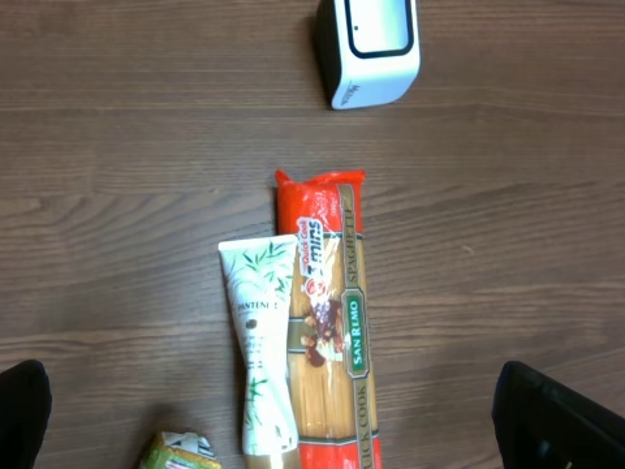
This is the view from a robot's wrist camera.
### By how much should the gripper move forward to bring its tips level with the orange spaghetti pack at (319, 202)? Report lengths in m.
Approx. 0.304m.

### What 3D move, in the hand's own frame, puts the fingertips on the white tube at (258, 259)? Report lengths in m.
Shift 0.005m to the left, 0.118m down and 0.267m forward.

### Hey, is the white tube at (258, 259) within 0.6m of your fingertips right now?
Yes.

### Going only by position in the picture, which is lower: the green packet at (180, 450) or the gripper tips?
The green packet at (180, 450) is lower in the picture.

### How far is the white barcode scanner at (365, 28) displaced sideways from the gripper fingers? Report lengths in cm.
Approximately 9.8cm to the right.

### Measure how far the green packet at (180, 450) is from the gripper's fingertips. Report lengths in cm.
approx 28.3cm

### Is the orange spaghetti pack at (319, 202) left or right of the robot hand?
Pretty sure it's right.

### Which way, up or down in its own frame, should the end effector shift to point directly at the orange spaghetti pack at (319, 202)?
Shift down.

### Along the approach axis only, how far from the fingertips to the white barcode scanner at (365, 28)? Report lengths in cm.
About 39.0cm along the axis.

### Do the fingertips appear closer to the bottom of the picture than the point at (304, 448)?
No.

